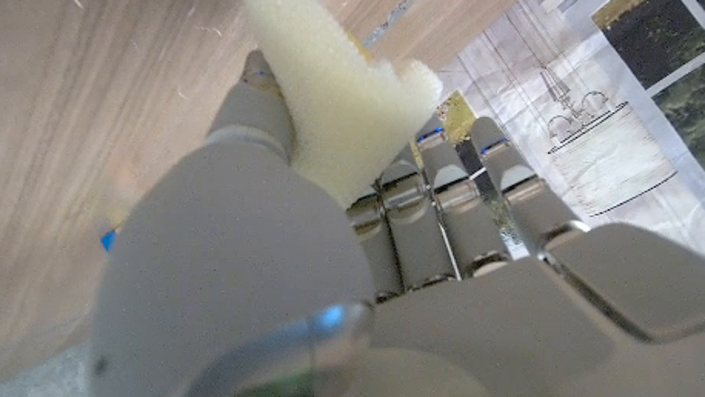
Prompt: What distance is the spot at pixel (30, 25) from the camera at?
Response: Around 16.0 centimeters.

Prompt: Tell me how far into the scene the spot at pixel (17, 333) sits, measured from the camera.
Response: 47.2 centimeters, roughly.

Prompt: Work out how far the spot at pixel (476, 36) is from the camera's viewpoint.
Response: Estimated at 52.9 centimeters.

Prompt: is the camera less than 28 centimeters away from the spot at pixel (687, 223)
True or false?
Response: False

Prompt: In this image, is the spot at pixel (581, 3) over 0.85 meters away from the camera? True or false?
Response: False

